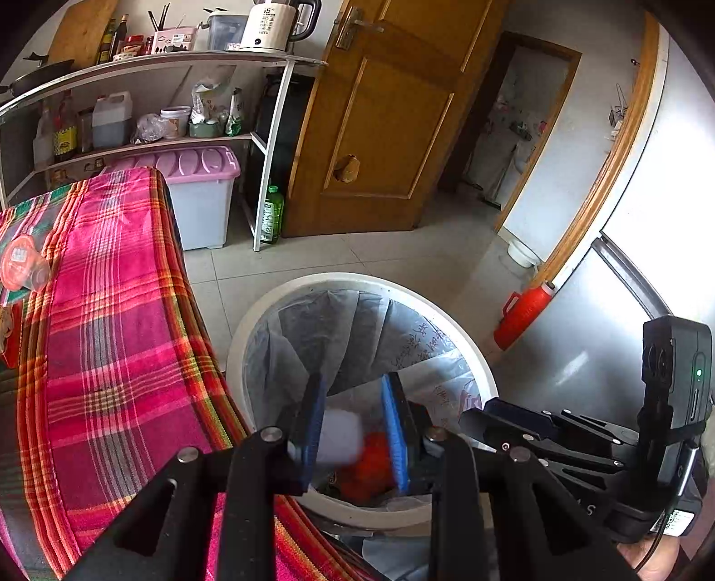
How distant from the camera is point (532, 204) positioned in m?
1.89

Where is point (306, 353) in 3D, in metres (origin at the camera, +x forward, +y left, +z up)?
(0.324, 0.061, -0.075)

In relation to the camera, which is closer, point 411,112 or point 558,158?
point 411,112

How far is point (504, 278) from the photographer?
159.5cm

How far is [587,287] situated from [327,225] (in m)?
1.03

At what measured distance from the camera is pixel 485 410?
0.17 meters

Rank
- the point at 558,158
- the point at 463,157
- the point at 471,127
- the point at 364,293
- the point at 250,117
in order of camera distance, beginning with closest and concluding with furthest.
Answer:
the point at 364,293, the point at 250,117, the point at 558,158, the point at 471,127, the point at 463,157

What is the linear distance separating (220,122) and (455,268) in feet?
4.32

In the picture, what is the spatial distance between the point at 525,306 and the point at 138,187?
3.660 feet

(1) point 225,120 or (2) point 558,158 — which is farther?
(2) point 558,158

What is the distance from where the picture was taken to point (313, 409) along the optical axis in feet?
0.29

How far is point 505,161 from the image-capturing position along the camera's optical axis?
2882 millimetres

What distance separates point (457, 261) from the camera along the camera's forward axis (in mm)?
1517

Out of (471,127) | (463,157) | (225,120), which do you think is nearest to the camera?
(225,120)

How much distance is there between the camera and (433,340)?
30.4 cm

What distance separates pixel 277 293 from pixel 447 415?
212mm

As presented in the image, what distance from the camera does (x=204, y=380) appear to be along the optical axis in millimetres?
126

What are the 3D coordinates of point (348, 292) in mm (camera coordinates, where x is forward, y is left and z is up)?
(300, 10, -2)

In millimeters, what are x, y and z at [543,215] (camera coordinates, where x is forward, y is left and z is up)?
(1830, -1493, 628)

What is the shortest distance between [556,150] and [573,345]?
200.1cm

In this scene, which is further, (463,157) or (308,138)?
(463,157)

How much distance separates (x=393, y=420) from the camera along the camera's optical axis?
0.09 metres

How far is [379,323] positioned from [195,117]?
1.03 metres
